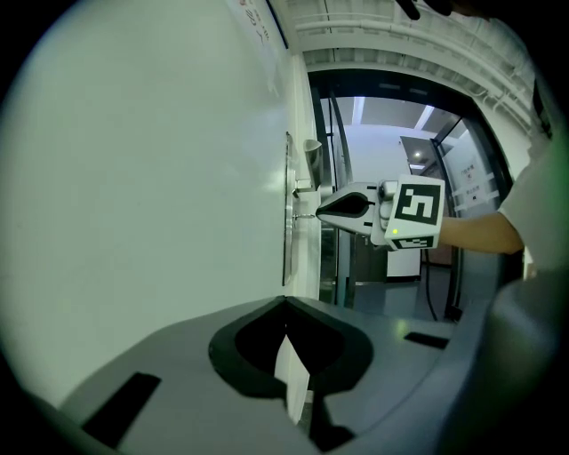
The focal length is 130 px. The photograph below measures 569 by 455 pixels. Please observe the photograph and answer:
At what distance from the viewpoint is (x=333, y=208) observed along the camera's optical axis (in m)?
0.238

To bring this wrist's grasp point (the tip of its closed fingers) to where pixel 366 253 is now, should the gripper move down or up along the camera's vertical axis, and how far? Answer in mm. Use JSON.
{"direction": "down", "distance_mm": 543}

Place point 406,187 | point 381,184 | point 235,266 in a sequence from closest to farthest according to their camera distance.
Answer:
point 235,266 < point 406,187 < point 381,184

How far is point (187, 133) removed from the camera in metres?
0.063

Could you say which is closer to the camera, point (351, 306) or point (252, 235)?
point (252, 235)

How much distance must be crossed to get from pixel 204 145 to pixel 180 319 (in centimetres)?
11.9

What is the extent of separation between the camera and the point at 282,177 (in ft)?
0.791

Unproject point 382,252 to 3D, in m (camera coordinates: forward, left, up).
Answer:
(2.670, -2.291, -0.580)

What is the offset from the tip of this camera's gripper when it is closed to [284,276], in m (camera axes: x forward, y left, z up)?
(0.129, 0.005, -0.037)

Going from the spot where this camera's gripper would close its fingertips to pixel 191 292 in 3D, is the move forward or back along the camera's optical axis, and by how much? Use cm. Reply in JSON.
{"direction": "back", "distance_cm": 3.9}

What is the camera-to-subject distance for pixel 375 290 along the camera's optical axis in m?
2.437

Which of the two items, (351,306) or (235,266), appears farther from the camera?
(351,306)

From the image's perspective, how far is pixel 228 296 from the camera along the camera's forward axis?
0.334 ft

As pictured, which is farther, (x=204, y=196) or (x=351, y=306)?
(x=351, y=306)

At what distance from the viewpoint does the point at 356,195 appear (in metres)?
0.213

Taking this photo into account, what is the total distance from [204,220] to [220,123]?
0.081 meters

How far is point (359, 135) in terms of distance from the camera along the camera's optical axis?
3.066 m

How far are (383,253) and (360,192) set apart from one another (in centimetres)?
334.5

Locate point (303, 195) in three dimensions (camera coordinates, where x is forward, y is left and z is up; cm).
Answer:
(33.1, -5.0, 8.1)

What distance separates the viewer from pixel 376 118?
2768mm

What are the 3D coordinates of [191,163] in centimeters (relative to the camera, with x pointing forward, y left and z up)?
(7.1, 5.8, 4.1)

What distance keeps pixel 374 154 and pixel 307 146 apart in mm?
4119

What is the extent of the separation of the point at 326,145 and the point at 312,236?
59.4 cm

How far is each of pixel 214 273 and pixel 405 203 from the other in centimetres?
21.9

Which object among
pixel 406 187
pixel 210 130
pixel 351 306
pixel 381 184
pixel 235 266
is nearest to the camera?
pixel 210 130

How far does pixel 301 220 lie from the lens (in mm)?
326

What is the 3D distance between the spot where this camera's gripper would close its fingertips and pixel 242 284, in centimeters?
5.0
